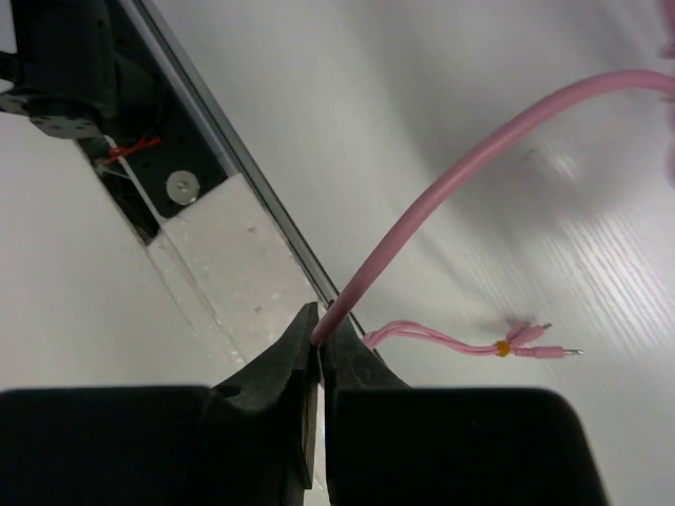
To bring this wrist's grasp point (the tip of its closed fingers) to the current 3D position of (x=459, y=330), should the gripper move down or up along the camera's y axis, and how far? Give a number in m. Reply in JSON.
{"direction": "down", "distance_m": 0.042}

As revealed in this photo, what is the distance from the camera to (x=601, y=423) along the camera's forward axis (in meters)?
0.33

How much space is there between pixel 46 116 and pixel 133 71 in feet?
0.29

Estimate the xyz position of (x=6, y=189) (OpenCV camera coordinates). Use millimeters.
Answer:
(-323, -65, 399)

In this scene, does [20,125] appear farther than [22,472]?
Yes

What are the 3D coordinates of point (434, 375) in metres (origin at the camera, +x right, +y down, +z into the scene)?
(0.079, 0.101, 0.350)

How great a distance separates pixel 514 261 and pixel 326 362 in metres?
0.28

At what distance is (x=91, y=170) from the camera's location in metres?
0.39

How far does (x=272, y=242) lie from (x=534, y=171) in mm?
219

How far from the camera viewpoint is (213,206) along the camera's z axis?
36.3 centimetres

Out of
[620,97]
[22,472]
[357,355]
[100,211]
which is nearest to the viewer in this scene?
[22,472]

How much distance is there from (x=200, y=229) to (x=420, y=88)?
21.9cm

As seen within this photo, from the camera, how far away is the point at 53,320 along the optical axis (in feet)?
1.33

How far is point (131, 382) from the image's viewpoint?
0.40 meters

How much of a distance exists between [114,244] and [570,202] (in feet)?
1.30

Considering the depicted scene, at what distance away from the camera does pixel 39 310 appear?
0.41 meters

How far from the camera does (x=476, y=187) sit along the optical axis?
331 mm

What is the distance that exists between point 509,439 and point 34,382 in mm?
515

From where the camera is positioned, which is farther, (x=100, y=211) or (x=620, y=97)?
(x=100, y=211)

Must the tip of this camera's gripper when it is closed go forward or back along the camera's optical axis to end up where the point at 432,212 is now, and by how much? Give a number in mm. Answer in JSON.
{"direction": "forward", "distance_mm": 189}

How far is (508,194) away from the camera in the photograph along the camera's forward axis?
32.8 centimetres

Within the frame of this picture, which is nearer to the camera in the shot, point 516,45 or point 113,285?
point 516,45

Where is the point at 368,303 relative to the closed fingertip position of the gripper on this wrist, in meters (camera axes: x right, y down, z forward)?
(0.030, 0.020, 0.203)

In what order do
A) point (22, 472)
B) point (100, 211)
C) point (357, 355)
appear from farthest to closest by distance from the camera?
point (100, 211)
point (357, 355)
point (22, 472)

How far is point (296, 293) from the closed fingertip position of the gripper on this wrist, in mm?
212

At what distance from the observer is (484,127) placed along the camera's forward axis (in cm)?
32.5

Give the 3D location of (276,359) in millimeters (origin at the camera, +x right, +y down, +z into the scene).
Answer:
(-14, 23, 92)
